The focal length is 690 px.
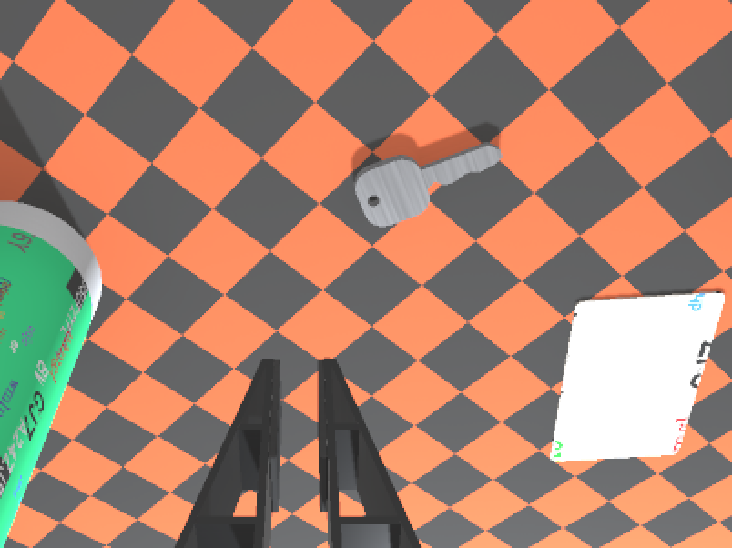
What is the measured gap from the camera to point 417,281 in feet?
0.82

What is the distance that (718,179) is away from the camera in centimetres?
23.9

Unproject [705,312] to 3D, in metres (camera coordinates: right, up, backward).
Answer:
(0.124, -0.013, -0.270)

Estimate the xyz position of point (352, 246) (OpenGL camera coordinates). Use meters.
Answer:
(-0.005, 0.010, -0.240)

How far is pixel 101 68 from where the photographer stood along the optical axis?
7.69 inches

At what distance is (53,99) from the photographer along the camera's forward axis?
0.20 m

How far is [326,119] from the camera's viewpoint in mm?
212

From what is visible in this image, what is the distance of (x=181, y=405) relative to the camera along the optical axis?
276 mm

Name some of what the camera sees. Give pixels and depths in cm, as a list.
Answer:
- key [414,182]: 22.4 cm
- card [632,374]: 28.5 cm

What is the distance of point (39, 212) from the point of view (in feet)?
0.71

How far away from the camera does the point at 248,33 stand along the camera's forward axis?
194mm
